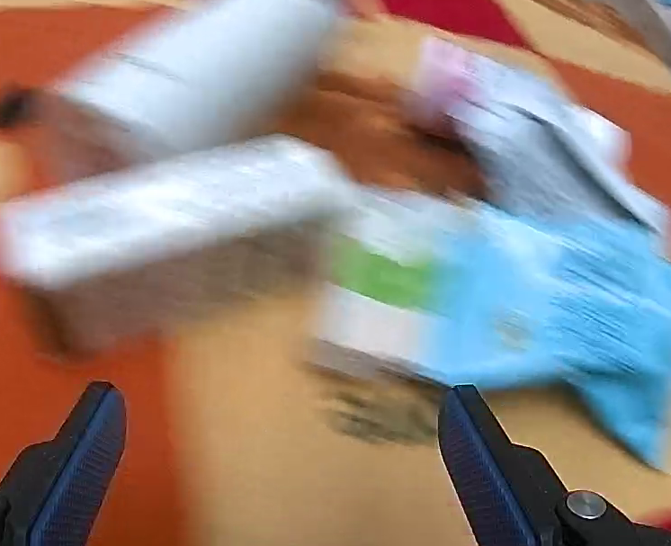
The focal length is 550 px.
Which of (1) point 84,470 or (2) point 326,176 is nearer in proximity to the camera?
(1) point 84,470

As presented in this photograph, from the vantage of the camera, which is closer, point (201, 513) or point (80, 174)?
point (201, 513)

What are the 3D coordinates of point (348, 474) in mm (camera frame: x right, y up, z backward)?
(5, -65, -172)

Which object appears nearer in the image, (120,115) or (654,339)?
(120,115)

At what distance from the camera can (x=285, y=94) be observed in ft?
0.79

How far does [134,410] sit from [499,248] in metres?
0.14

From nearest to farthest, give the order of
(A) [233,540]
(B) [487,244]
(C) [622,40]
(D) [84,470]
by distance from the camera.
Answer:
(D) [84,470] < (A) [233,540] < (B) [487,244] < (C) [622,40]

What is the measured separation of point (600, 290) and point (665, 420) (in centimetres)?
6.1

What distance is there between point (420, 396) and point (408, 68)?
8.50 inches

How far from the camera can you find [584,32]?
1.467 feet

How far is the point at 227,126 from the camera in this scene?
199 mm

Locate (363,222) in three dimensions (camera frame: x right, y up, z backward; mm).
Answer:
(11, 19, -212)

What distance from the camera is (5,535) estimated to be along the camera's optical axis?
2.61 inches

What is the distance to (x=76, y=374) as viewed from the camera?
0.560ft

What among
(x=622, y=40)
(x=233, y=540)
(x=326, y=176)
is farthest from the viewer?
(x=622, y=40)

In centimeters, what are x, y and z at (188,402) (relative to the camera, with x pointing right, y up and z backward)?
(-4.8, -4.3, -17.5)

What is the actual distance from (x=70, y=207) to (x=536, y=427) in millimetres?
179

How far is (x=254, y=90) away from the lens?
0.696ft

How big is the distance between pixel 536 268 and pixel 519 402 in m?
0.05

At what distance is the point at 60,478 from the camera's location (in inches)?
3.16

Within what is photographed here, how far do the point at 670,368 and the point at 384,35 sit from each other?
272 millimetres

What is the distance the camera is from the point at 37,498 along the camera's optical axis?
7.4cm

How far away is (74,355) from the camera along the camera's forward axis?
6.74 inches
